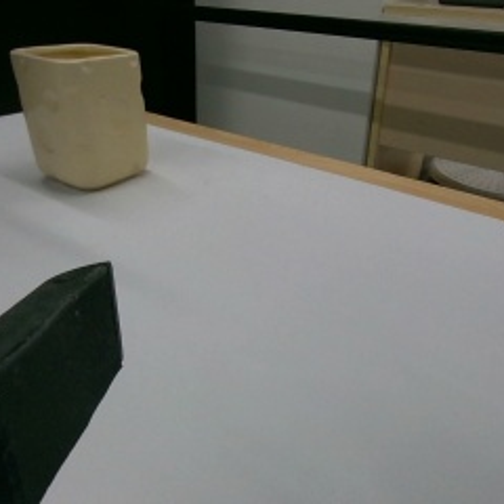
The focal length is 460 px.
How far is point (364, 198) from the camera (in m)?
0.41
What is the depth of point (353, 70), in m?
1.48
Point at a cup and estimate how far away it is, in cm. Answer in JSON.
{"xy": [76, 78], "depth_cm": 35.1}
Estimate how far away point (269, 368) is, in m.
0.23
